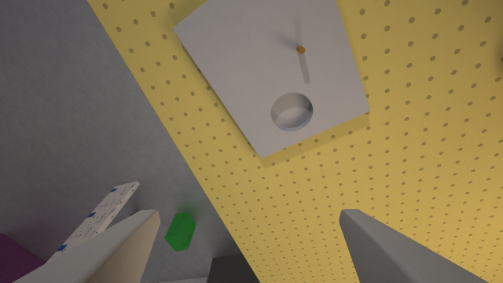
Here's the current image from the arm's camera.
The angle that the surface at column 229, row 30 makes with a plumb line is 90 deg.
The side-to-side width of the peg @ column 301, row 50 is 0.2 inches.
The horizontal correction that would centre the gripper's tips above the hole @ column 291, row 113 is 1.6 inches.
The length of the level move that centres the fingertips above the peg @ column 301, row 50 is 2.4 inches.
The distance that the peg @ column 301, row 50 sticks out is 0.5 inches.
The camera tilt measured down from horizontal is 59 deg.
